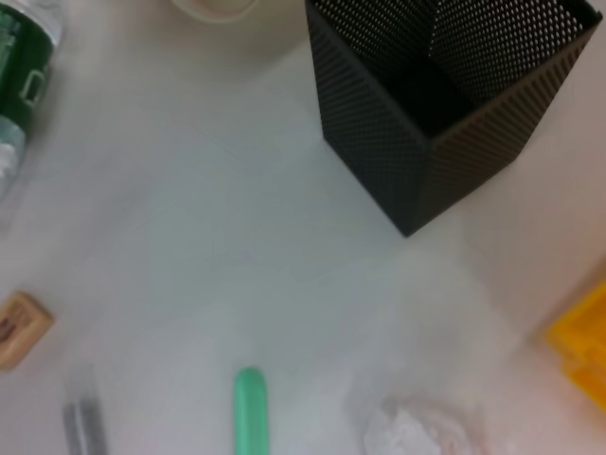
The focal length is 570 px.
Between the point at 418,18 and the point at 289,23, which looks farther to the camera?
the point at 289,23

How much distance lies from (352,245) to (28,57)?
0.613 ft

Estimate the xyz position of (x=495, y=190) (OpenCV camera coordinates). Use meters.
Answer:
(0.092, -0.019, 0.284)

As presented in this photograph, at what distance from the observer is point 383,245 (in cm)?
28.1

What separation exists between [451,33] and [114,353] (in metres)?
0.219

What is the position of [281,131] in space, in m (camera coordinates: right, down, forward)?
(-0.015, -0.052, 0.306)

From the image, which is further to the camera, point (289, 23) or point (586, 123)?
point (289, 23)

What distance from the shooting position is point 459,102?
0.956 feet

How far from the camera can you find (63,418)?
0.887 ft

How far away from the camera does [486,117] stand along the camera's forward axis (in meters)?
0.191

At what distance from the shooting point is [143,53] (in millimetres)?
330

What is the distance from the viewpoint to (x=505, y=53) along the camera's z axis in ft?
0.793

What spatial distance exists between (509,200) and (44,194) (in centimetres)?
24.1

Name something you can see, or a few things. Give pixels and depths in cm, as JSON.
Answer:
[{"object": "pen holder", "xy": [445, 95], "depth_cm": 29.3}]

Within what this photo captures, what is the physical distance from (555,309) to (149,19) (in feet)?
0.885

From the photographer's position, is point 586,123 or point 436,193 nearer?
point 436,193

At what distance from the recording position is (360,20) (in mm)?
232

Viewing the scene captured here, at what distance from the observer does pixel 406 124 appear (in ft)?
0.611
